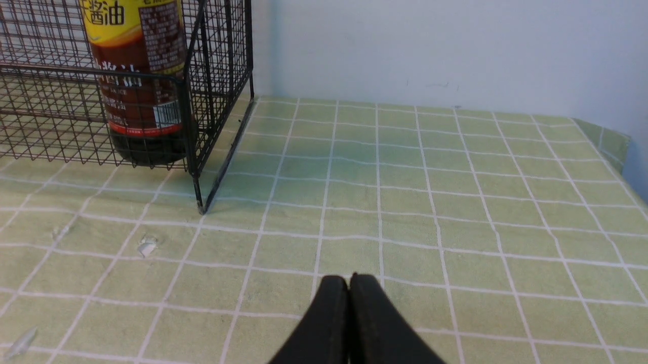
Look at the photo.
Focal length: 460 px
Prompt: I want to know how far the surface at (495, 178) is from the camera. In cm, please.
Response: 48.9

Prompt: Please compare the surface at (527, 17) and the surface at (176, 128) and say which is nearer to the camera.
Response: surface at (176, 128)

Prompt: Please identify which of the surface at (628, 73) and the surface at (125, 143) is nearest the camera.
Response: surface at (125, 143)

